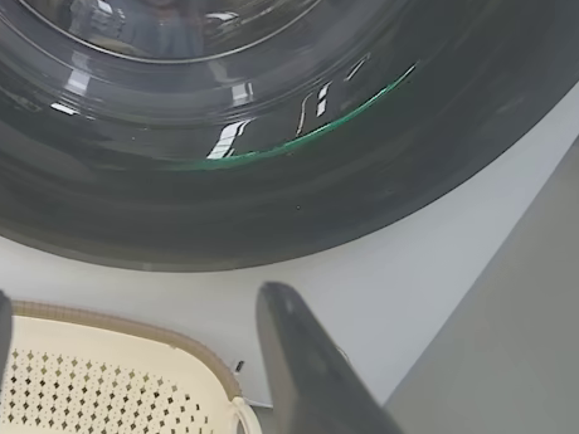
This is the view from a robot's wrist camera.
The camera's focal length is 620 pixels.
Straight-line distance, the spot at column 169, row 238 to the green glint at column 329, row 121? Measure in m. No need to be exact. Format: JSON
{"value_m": 0.12}

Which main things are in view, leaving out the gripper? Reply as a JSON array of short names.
["round dark glossy door", "white front panel", "cream perforated basket"]

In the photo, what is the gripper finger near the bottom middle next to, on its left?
The cream basket

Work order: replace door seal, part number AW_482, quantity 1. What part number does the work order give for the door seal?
The part number for the door seal is AW_482.

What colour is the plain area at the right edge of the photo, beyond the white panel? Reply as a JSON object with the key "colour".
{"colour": "grey"}

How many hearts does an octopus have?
An octopus has three hearts.

